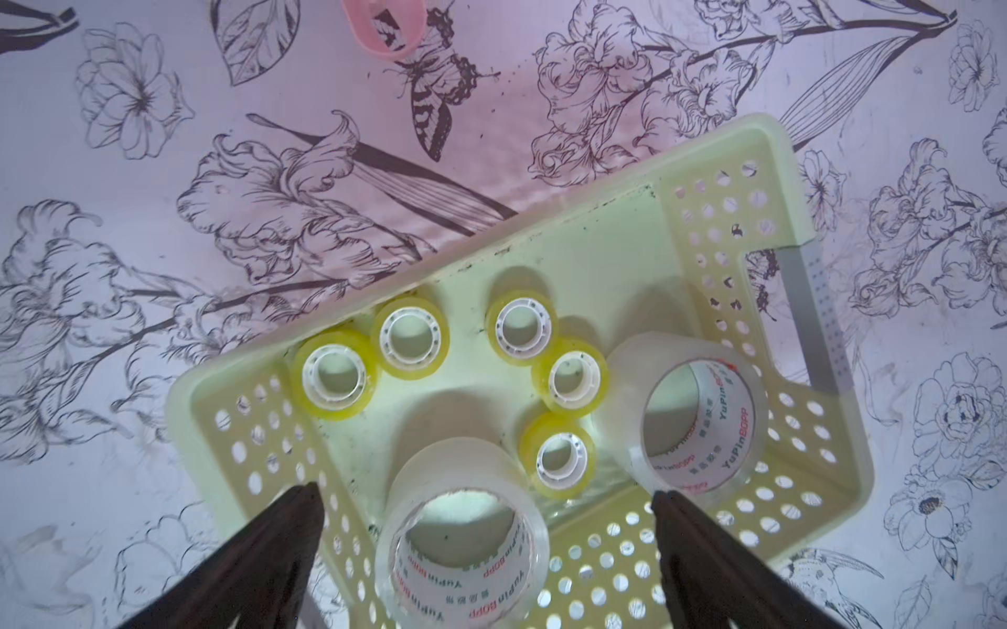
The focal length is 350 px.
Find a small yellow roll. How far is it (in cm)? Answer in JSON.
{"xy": [554, 431], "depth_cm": 22.8}
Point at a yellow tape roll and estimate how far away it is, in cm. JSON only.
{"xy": [410, 363], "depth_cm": 21.1}
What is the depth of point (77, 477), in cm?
19.9
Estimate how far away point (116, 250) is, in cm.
19.4
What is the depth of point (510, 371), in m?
0.24
